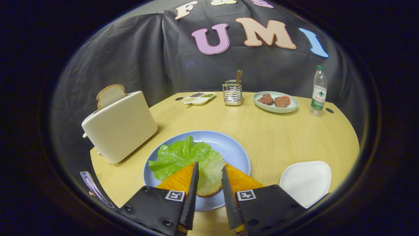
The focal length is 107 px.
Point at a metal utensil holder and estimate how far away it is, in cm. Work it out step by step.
Position in the image: (232, 92)
Endpoints: (222, 92), (242, 92)
Span in the image = 242 - 222 = 20 px
Real span ~ 8.0 cm
Distance from the camera = focal length * real span / span in the image = 107 * 8.0 / 20 = 42.8 cm
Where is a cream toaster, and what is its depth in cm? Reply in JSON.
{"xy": [121, 126], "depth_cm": 20.9}
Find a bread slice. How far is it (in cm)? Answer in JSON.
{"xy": [206, 191], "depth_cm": 12.3}
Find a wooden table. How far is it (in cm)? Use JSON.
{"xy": [278, 134], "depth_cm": 24.3}
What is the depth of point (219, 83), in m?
0.755
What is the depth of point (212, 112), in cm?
40.8
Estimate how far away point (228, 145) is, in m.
0.218
